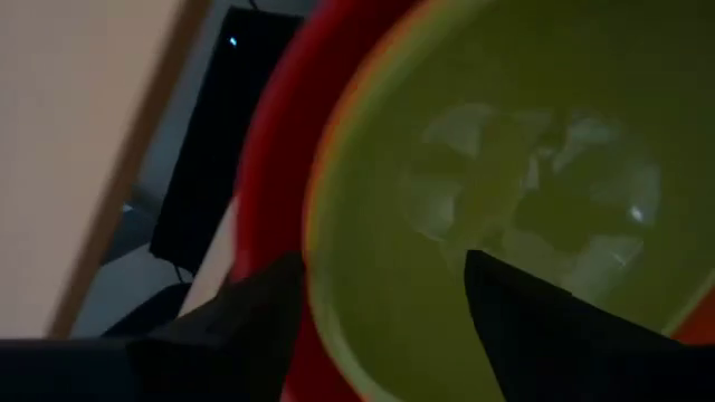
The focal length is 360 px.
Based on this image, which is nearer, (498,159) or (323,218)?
(323,218)

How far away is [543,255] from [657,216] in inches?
2.08

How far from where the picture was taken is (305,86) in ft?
0.436

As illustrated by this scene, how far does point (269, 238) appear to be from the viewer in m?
0.150

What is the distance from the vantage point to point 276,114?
13.2cm

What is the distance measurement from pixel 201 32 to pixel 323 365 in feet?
0.675

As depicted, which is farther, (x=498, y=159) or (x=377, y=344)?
(x=498, y=159)

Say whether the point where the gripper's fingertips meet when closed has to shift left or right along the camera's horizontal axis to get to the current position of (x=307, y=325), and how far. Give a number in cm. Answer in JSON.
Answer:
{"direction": "left", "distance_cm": 3.3}

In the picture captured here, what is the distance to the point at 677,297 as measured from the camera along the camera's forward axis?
6.59 inches

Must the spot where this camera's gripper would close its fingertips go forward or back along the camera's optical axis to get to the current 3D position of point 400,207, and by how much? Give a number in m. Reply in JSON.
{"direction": "forward", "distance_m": 0.047}

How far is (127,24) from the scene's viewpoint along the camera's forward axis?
0.206 meters

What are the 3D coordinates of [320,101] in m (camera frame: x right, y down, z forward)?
(-0.016, -0.040, 0.139)

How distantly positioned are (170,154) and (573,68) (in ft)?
0.812

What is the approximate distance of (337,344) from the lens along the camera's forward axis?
0.419ft

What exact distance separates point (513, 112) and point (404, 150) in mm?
52

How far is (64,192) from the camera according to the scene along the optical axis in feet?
0.763

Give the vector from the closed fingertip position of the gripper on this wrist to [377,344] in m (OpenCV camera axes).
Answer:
(-0.004, 0.037, 0.034)

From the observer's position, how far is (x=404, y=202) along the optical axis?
15.8 cm

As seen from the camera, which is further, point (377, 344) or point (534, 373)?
point (377, 344)

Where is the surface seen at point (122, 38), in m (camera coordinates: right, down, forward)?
(-0.139, -0.097, 0.208)

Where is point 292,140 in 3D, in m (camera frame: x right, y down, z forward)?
(-0.027, -0.025, 0.142)

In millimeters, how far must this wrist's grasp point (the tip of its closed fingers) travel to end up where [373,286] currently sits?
43

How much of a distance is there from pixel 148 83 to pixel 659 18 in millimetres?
250

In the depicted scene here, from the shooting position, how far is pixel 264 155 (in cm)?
13.6

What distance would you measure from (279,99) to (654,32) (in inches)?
5.56

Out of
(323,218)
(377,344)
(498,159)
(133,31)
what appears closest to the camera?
(323,218)

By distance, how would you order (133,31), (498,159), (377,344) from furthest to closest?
(133,31)
(498,159)
(377,344)
